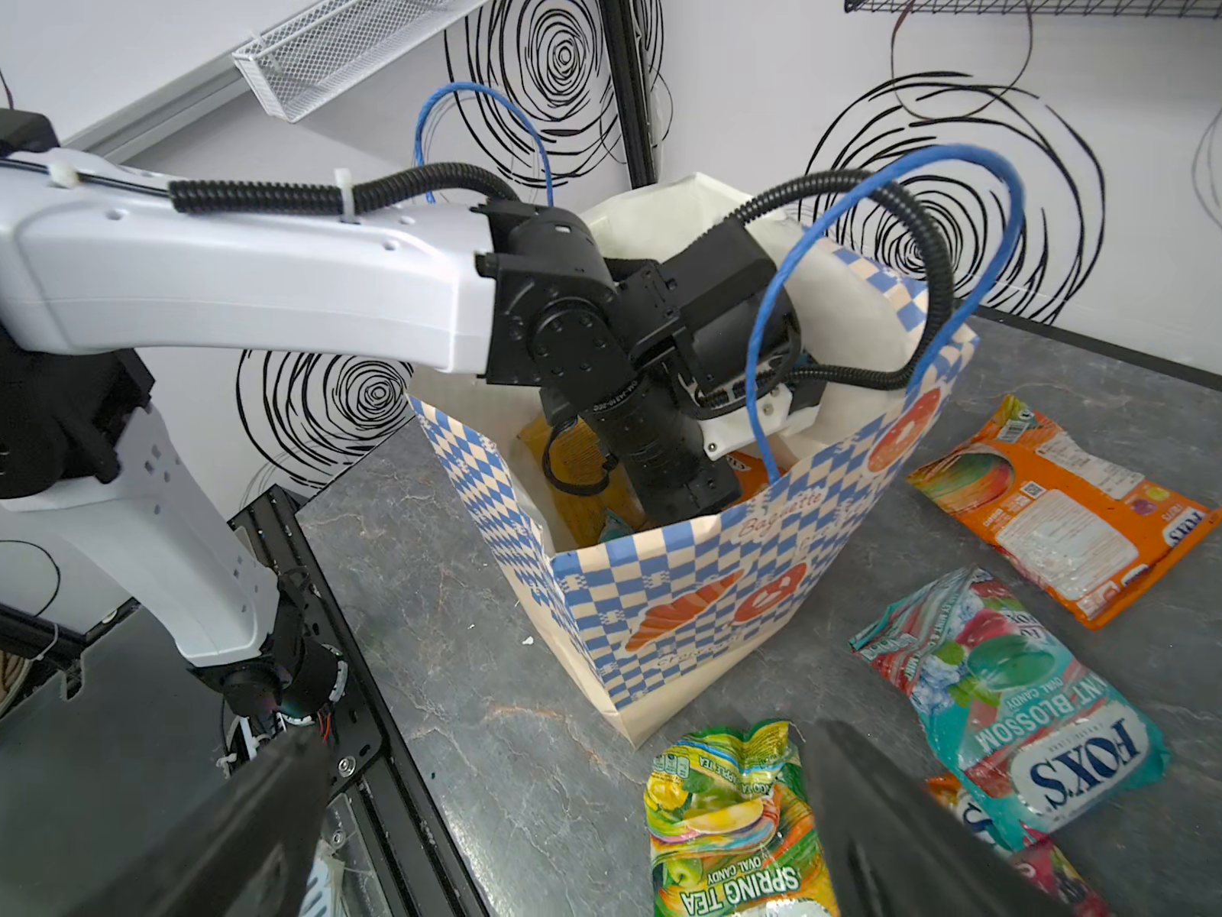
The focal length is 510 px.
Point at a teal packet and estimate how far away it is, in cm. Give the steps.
Position in the image: (1041, 740)
Opposite edges: (938, 758), (1073, 655)
Size in pixels = sqrt((1073 - 938)^2 + (758 - 655)^2) = 170 px
Physical size ≈ 10.7 cm
Depth = focal length * physical size / size in pixels = 510 * 10.7 / 170 = 32.1 cm
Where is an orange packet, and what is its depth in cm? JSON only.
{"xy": [1092, 529], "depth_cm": 37.8}
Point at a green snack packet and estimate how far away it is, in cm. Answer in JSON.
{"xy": [730, 819], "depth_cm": 32.0}
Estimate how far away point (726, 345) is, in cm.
25.7
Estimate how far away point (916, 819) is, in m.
0.067
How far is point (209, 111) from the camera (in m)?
0.484
